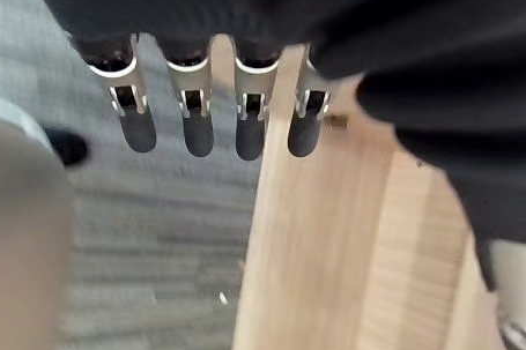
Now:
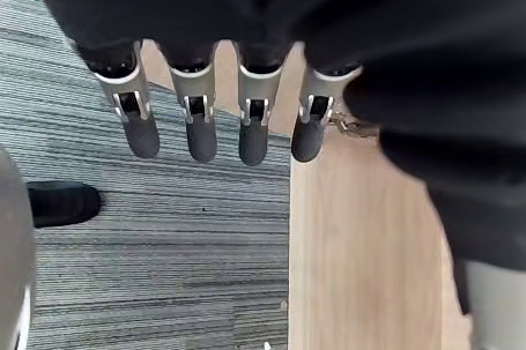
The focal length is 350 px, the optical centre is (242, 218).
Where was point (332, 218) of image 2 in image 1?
[295, 195]
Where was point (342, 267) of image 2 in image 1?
[297, 238]
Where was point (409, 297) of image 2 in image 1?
[346, 269]
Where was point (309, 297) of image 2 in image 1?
[265, 261]
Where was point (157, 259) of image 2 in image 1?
[135, 212]
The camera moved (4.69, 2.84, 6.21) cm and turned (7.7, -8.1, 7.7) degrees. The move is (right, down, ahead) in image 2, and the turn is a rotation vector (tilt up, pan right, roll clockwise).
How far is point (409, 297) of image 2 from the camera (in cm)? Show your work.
Same point in image 1: (346, 269)
Lens distortion: small
Without the rotation = (346, 269) rotated by (-7.7, 8.1, -7.7) degrees = (416, 303)
Disparity in x = 416 - 409 = 7 px, too small to triangulate
Estimated depth ≈ 74.9 cm
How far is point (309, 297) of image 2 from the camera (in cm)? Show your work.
Same point in image 1: (265, 261)
Lens distortion: small
Without the rotation = (265, 261) rotated by (-7.7, 8.1, -7.7) degrees = (326, 304)
Disparity in x = 326 - 309 = 17 px
Pixels from centre = 326 - 242 = 84 px
Depth = (focal length × move right - pixels from centre × move ahead) / disparity = (350 × 4.69 - 84 × 6.21) / 17 = (1641.5 - 521.64) / 17 = 1119.86 / 17 = 65.9 cm
